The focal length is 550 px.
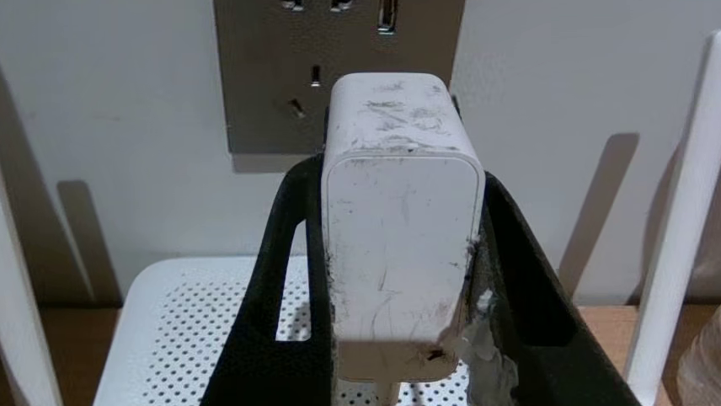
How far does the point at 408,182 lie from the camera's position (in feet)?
0.330

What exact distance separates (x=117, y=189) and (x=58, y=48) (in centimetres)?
7.7

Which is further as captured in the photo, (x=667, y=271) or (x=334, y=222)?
(x=667, y=271)

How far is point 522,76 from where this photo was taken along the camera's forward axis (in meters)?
0.245

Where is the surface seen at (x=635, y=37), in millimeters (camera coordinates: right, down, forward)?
(116, -70, 234)

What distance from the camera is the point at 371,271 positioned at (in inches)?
4.26

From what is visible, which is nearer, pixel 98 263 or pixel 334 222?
pixel 334 222

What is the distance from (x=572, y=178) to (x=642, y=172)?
1.34 inches

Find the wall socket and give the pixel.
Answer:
(277, 43)

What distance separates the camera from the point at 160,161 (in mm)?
269

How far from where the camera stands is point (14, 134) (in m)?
0.251

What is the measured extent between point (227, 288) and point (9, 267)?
11.6 cm

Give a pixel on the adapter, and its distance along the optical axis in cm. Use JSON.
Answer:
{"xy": [399, 227], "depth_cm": 10.4}

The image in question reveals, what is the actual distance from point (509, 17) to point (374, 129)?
0.150m

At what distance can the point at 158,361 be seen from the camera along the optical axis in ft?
0.815

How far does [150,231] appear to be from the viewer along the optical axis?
0.295 metres

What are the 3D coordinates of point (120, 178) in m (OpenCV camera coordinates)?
(-0.122, -0.013, 0.274)

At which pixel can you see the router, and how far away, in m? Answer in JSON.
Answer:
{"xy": [174, 345], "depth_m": 0.256}

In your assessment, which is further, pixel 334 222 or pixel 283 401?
pixel 334 222

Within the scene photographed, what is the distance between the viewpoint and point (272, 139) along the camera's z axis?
249 mm
